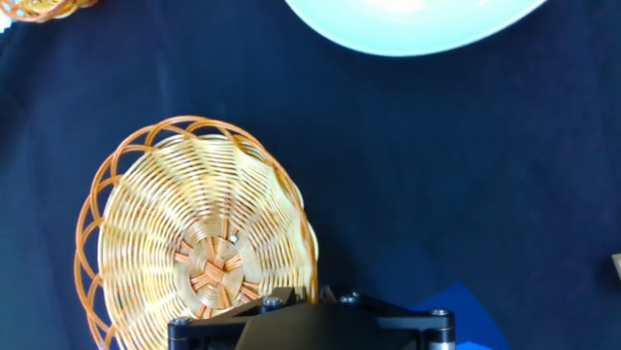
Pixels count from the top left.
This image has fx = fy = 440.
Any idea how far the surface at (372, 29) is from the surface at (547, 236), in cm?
It's about 15.5 cm.

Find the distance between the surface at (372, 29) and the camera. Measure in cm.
Roughly 26.3 cm.

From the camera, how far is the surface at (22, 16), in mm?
361 mm.

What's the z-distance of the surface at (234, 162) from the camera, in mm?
The camera is 276 mm from the surface at (234, 162).

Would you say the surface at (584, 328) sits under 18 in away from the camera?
yes

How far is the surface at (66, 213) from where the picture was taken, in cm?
Roughly 39.7 cm.

